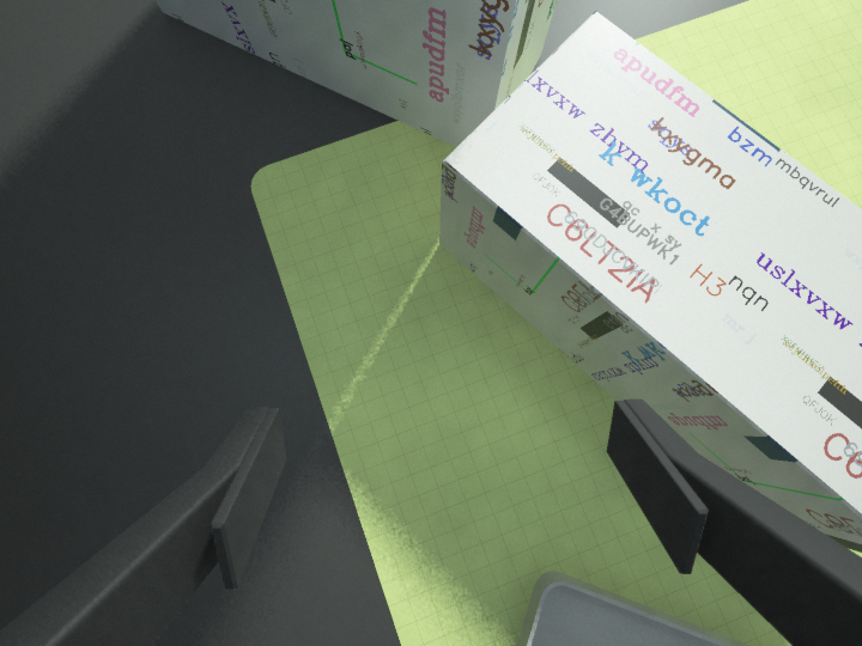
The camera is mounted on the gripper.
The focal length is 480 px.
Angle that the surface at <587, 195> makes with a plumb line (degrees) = 90°
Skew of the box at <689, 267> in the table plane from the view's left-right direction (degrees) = 43°
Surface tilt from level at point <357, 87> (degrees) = 90°
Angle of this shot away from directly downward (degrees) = 11°
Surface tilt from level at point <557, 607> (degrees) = 0°
